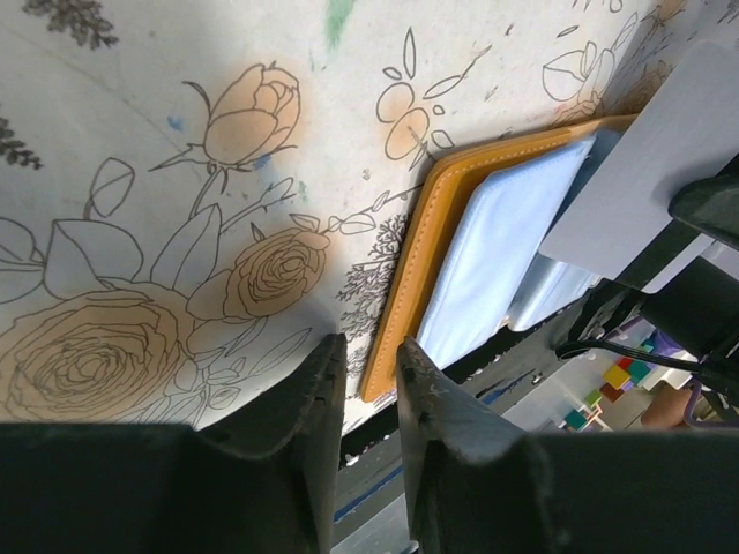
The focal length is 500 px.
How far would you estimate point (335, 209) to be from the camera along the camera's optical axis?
11.2 centimetres

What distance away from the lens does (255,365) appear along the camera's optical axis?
0.433 ft

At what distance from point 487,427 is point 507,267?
111 millimetres

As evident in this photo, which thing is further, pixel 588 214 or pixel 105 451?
pixel 588 214

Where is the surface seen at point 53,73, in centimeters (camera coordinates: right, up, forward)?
(-3.9, 2.5, 6.2)

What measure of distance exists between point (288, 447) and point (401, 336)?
109 mm

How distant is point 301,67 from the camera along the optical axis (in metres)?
0.083

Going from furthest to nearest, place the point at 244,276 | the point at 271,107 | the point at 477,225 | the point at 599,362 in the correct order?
the point at 599,362
the point at 477,225
the point at 244,276
the point at 271,107

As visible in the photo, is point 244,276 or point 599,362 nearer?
point 244,276

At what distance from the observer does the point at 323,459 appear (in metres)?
0.089

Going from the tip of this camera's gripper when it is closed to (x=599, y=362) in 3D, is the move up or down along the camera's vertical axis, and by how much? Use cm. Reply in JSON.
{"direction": "down", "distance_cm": 8.5}

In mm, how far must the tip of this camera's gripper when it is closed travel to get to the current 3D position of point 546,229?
82

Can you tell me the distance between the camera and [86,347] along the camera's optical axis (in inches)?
3.64

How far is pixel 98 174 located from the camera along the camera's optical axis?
73mm

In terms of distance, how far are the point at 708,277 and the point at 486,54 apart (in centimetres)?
32.6

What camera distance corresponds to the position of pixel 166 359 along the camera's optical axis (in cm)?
10.8

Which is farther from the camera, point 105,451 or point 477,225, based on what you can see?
point 477,225

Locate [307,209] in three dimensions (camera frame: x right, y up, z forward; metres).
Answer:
(-0.013, 0.014, 0.106)

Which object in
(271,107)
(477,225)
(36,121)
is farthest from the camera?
(477,225)

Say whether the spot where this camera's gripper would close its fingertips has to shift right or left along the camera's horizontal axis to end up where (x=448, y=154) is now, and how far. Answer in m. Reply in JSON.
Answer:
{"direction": "right", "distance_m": 0.020}

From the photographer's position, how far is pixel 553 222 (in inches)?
7.30

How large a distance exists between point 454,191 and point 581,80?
53mm

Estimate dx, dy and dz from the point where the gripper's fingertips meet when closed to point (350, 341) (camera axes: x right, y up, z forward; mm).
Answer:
(-6, 0, 8)

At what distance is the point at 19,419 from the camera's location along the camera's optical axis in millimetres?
94

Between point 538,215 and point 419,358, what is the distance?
78 mm

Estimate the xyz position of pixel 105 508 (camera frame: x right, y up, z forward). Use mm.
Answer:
(-16, -14, 31)
